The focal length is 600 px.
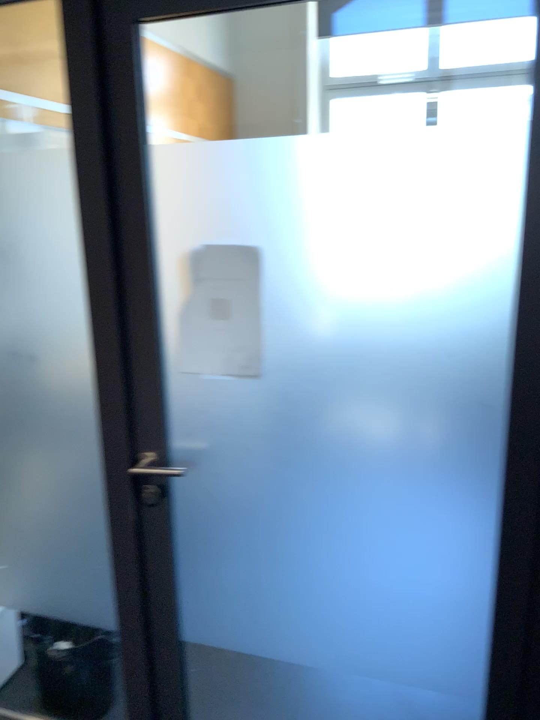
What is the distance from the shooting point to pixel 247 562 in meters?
1.48

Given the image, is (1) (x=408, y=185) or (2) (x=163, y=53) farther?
(2) (x=163, y=53)

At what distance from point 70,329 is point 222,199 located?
0.50 meters

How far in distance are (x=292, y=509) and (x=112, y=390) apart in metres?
0.51

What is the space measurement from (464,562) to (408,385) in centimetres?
41

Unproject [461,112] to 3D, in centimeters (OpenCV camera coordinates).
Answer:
(35, -44, 110)

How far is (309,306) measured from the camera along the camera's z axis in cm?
128

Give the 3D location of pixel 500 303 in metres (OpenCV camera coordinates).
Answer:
(0.44, -0.09, 1.15)

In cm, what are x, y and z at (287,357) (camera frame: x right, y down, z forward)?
(4, 1, 133)

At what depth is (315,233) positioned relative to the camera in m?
1.23

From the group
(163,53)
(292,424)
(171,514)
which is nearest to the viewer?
(292,424)

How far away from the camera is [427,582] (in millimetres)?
1337

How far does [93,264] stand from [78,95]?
1.18ft

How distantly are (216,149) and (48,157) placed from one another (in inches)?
16.0

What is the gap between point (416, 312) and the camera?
3.97 feet

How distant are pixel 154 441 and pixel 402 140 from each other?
86cm

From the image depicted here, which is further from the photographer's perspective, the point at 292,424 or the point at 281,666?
the point at 281,666

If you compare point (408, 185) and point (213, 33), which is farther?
point (213, 33)

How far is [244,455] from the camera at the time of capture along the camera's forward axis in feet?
4.64

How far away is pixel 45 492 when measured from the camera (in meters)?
1.62

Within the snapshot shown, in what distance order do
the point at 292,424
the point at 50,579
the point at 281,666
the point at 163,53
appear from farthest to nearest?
the point at 163,53, the point at 281,666, the point at 50,579, the point at 292,424

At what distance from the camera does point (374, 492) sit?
4.36 feet

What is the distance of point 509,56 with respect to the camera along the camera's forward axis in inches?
41.0
